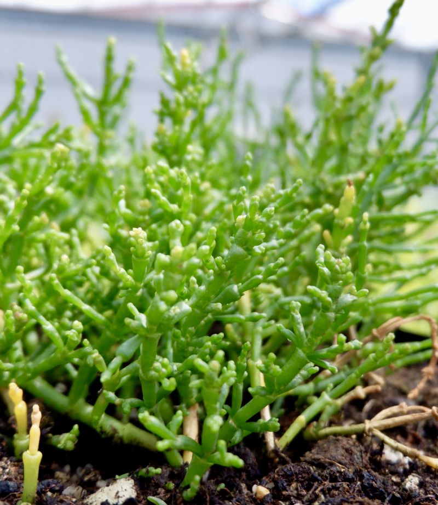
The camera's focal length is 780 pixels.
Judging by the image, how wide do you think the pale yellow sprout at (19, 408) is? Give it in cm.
0.3 centimeters
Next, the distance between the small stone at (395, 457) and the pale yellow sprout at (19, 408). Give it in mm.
105 millimeters
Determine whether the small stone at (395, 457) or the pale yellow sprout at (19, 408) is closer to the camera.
The pale yellow sprout
